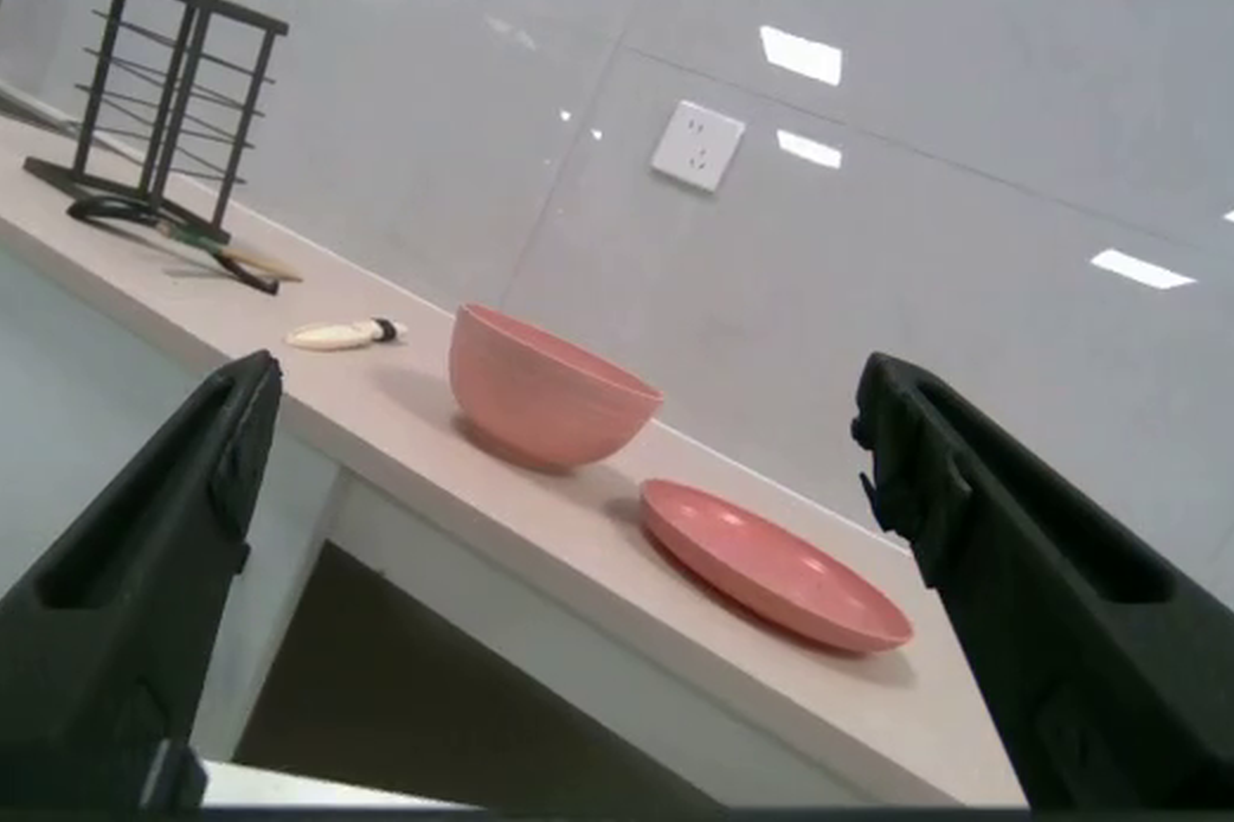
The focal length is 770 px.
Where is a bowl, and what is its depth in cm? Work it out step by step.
Position in the image: (555, 406)
Opposite edges: (450, 360), (624, 442)
Apparent size = √((624 − 450)² + (442 − 360)²) = 192 px
Real size ≈ 11.8 cm
Depth = focal length × real size ÷ apparent size = 770 × 11.8 ÷ 192 = 47.3 cm
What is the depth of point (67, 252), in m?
0.470
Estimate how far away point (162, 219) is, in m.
0.616
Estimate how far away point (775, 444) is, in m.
0.886
